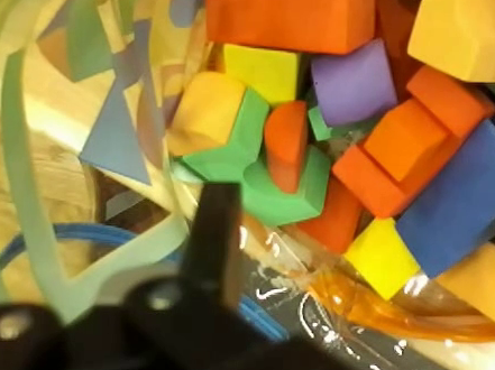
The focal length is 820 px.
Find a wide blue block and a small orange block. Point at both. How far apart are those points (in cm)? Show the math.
Wide blue block: at (484, 181), depth ≈ 39.5 cm
Small orange block: at (280, 7), depth ≈ 38.2 cm
Offset across the image ≈ 12.7 cm
Depth offset = 39.5 - 38.2 = 1.3 cm
Total distance = sqrt(offset across the image^2 + depth offset^2) = sqrt(12.7^2 + 1.3^2) = 12.8 cm
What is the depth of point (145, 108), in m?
0.351
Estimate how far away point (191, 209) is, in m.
0.445
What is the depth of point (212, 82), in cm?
41.4
